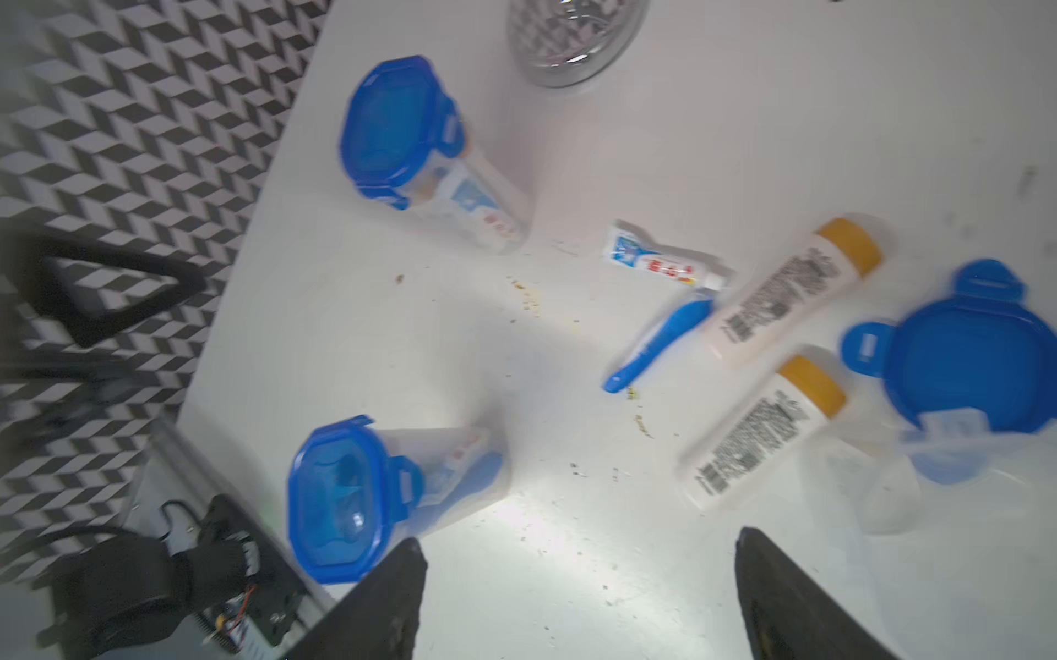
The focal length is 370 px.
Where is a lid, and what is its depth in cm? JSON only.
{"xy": [354, 489], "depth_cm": 21.1}
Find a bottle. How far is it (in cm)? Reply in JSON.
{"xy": [838, 255], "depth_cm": 24.4}
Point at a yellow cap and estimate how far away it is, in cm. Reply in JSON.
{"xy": [801, 372], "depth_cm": 24.7}
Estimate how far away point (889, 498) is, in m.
0.232
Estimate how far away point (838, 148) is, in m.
0.271
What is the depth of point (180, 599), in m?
0.366
